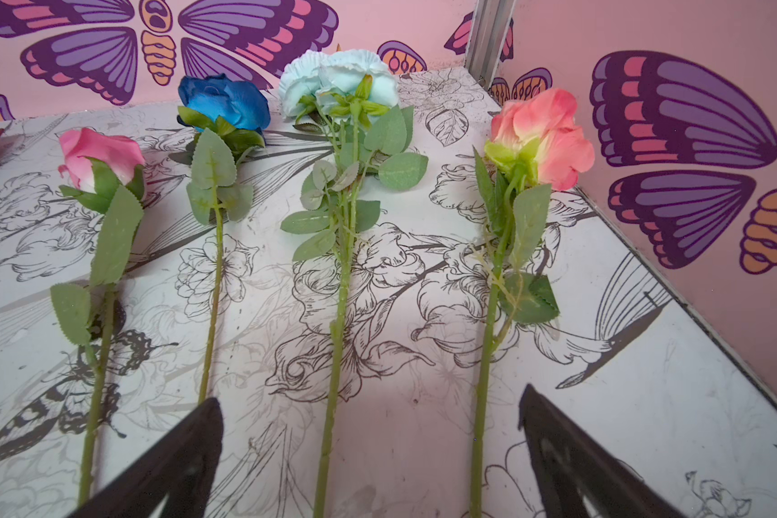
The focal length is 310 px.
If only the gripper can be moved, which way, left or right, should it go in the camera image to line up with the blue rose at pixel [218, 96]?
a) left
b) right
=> a)
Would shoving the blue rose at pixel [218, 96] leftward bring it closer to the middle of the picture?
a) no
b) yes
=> a)
